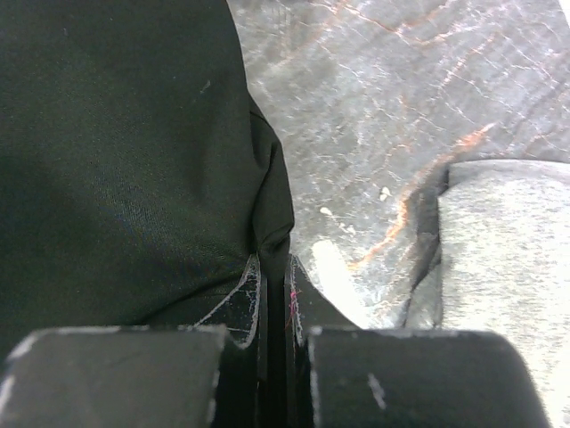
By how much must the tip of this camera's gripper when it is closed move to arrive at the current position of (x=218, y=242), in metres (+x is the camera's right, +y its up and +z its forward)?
(-0.029, 0.008, 0.020)

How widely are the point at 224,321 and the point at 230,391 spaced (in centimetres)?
4.0

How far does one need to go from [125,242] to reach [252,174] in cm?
7.7

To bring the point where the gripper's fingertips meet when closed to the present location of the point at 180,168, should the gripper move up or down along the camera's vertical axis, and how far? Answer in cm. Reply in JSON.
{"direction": "up", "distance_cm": 4.5}

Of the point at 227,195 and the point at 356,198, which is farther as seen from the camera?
the point at 356,198

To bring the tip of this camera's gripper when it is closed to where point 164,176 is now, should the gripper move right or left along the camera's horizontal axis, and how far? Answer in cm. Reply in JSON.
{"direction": "left", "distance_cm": 5.9}

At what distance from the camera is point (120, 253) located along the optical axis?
0.592ft

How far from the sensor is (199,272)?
0.175 metres

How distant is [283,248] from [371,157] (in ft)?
0.515

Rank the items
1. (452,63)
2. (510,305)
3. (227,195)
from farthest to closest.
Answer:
1. (452,63)
2. (510,305)
3. (227,195)

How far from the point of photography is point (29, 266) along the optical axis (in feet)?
0.597

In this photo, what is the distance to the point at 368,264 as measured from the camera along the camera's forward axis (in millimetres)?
271

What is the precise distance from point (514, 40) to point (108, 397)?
0.346 metres

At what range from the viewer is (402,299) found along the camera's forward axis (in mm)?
271

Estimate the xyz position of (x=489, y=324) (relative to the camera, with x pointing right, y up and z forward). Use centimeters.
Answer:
(13.5, -7.1, 22.5)

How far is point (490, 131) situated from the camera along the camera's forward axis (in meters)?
0.270

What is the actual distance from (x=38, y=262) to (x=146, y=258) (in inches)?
2.35

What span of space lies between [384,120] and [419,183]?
0.184 ft

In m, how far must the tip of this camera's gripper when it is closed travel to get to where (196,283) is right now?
0.052

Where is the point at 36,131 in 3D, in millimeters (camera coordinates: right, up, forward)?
(-130, 44, 182)

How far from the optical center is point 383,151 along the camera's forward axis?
10.65 inches

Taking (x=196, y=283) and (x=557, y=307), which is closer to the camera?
(x=196, y=283)

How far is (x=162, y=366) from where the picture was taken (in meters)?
0.032

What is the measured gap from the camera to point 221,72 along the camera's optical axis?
184 mm

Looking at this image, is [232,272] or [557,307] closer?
[232,272]

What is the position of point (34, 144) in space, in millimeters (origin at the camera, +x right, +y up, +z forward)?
(-131, 37, 181)

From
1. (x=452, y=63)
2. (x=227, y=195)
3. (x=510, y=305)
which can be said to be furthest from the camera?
(x=452, y=63)
